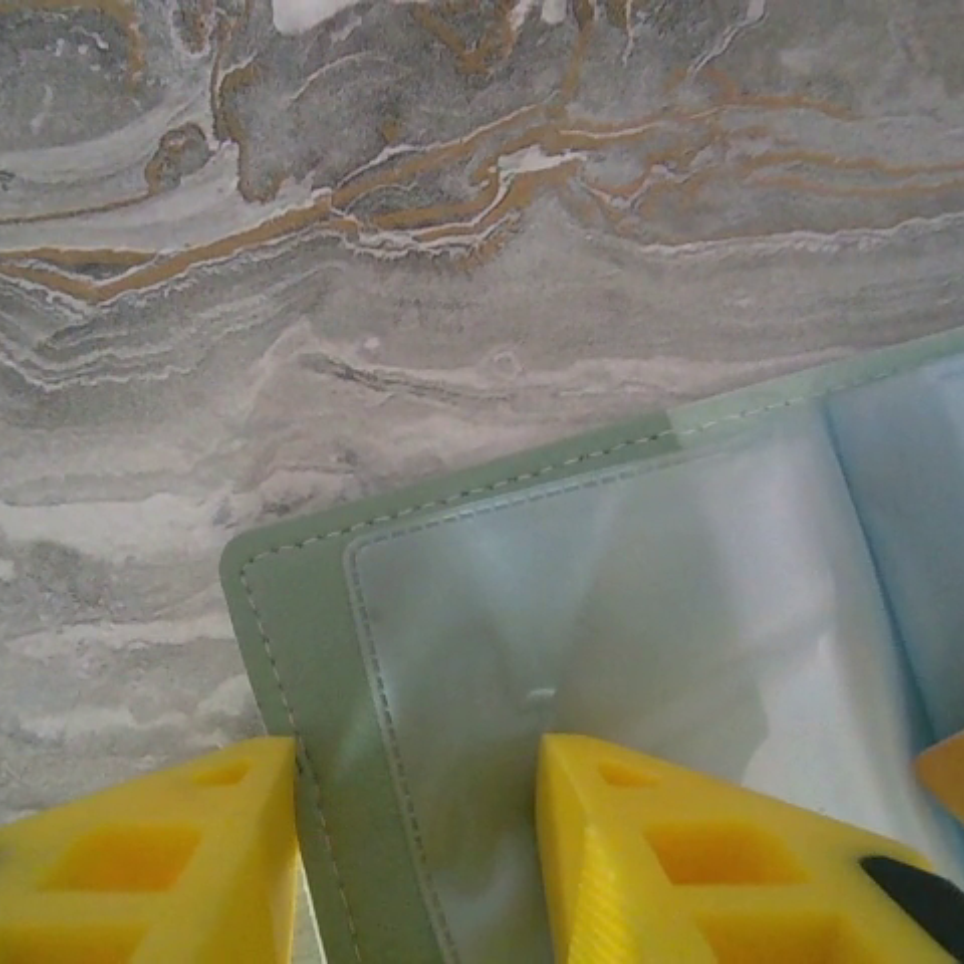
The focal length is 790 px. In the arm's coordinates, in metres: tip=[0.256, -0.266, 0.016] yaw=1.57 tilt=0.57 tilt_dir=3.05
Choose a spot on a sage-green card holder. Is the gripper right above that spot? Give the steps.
Sage-green card holder: pixel (770, 587)
Where the gripper would land: (421, 775)
Offset right in the image ≈ 0.043 m
Offset up in the image ≈ 0.022 m
Image right, in the arm's axes = (cos(yaw), sin(yaw)) = (cos(1.57), sin(1.57)) = (0.001, 1.000)
Image up, in the arm's axes = (-sin(yaw), cos(yaw)) = (-1.000, 0.001)
Move = offset right · image right + offset up · image up = 0.043 · (0.001, 1.000) + 0.022 · (-1.000, 0.001) = (-0.022, 0.043) m
Target = tip + move = (0.256, -0.266) + (-0.022, 0.043) = (0.234, -0.223) m
Distance to move = √((-0.022)² + 0.043²) = 0.048 m
Lined up (within 0.02 m)? 0.048 ≥ 0.02, so no
